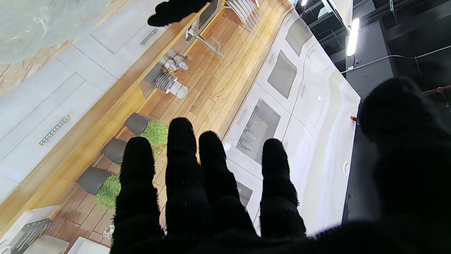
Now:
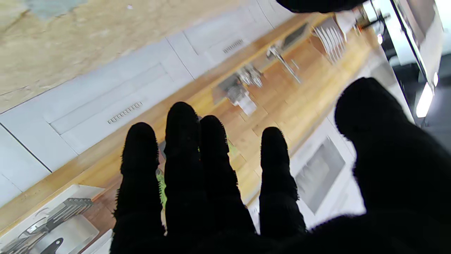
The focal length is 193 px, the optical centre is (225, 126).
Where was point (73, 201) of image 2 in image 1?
[31, 225]
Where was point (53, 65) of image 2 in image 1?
out of view
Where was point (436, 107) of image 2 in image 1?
[361, 45]
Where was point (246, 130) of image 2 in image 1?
[183, 113]
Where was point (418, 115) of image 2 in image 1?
[348, 54]
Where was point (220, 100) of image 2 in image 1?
[150, 92]
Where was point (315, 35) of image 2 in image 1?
[228, 7]
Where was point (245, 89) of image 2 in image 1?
[173, 76]
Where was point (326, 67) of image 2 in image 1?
[245, 36]
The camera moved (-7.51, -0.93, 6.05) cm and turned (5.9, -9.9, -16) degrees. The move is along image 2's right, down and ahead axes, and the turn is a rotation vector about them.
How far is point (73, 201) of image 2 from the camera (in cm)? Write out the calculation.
Match in image 1: (31, 225)
Lens distortion: small
With the camera's turn undone = (31, 225) rotated by (-5.9, 9.9, 16) degrees = (64, 186)
Parallax in y = 186 - 201 = -15 px
Pixels from centre = 186 - 126 = 60 px
Depth = (focal length * move down - pixels from centre * move ahead) / parallax = (193 * (-0.93) - 60 * 6.05) / (-15) = (-179.49 - 363) / (-15) = -542.49 / (-15) = 36.2 cm
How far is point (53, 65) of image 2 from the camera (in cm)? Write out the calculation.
Match in image 1: out of view, so can't triangulate
Depth ≈ 28.2 cm
